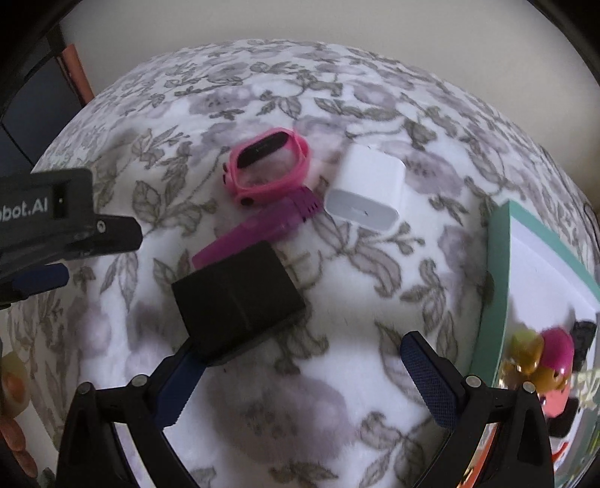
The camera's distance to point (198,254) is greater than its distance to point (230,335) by 3.4 centimetres.
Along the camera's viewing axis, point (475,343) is 10.9 centimetres out.
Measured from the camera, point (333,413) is 9.9 centimetres away.
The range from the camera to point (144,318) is 11.4 centimetres.
